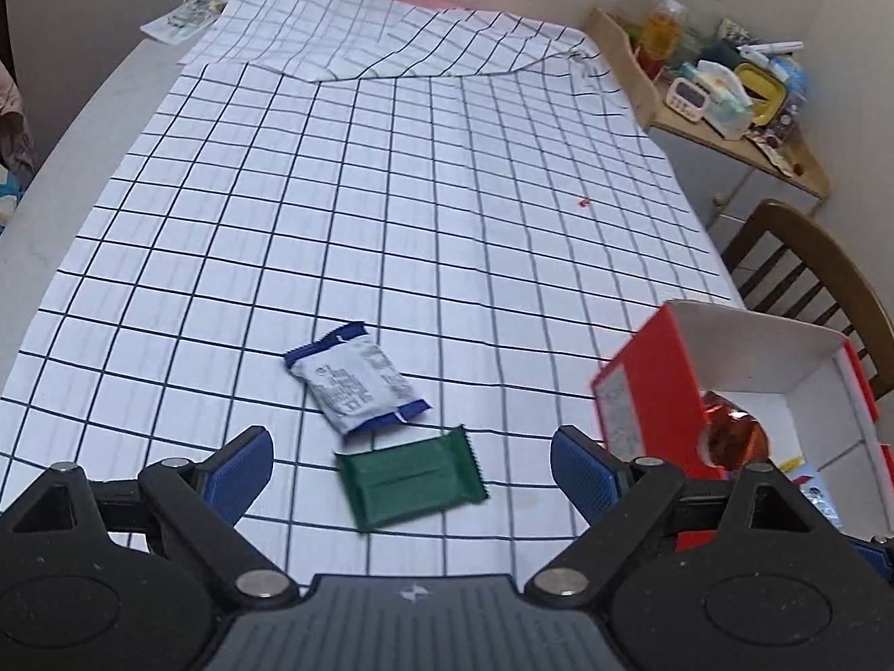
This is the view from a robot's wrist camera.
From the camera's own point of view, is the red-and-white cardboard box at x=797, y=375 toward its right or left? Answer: right
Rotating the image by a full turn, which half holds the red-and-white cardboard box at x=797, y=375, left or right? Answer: right
